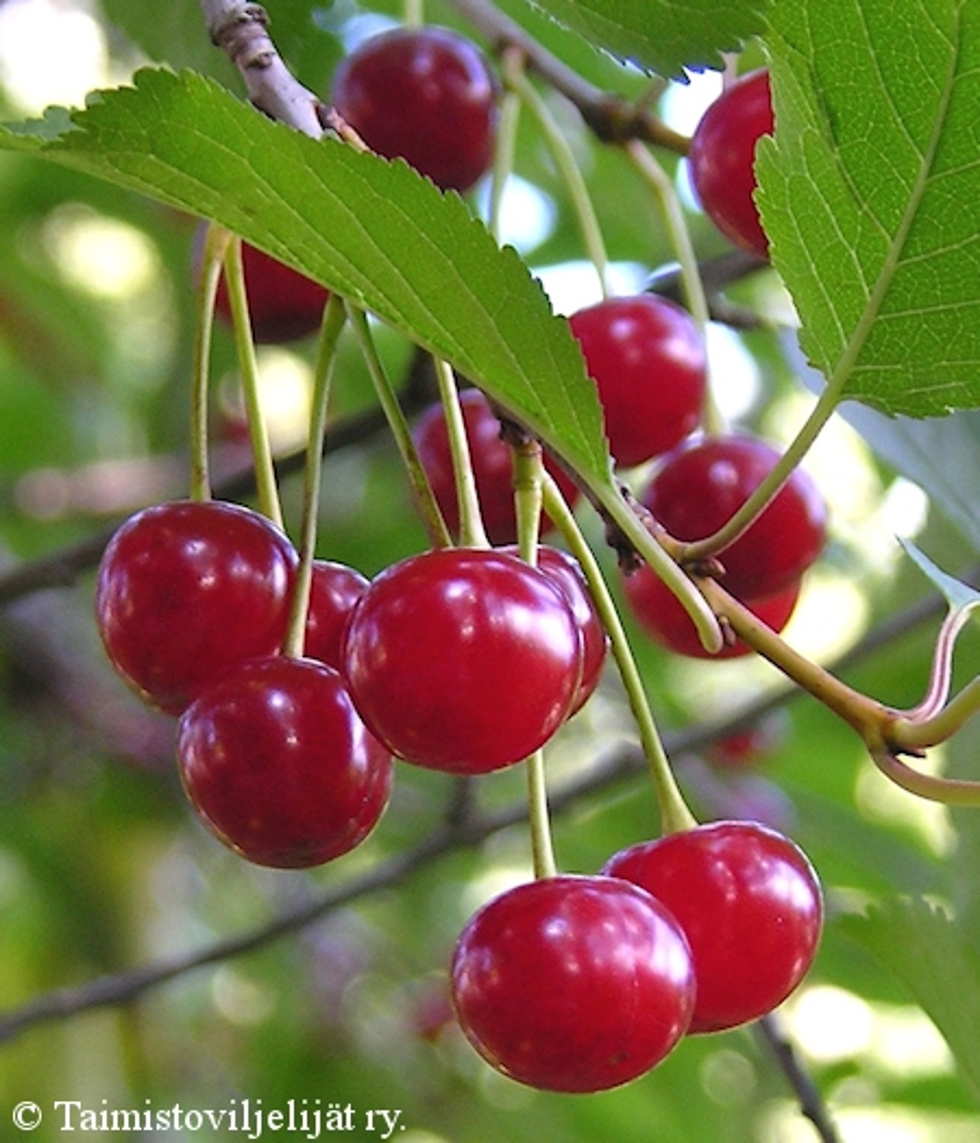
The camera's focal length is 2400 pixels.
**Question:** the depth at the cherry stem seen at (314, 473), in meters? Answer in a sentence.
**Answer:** Measured from the camera, the cherry stem seen at (314, 473) is 0.209 meters away.

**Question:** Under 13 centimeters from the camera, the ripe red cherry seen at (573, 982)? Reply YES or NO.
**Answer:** NO

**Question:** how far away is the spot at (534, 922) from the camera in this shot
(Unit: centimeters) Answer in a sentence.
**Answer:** Relative to the camera, the spot at (534, 922) sits at a depth of 19.7 centimeters.

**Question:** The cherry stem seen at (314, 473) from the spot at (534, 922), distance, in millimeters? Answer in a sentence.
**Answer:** The real-world distance between the cherry stem seen at (314, 473) and the spot at (534, 922) is approximately 44 millimeters.

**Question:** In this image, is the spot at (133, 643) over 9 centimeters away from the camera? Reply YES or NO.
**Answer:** YES

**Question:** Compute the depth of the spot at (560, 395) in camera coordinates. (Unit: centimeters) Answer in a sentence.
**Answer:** The depth of the spot at (560, 395) is 19.2 centimeters.

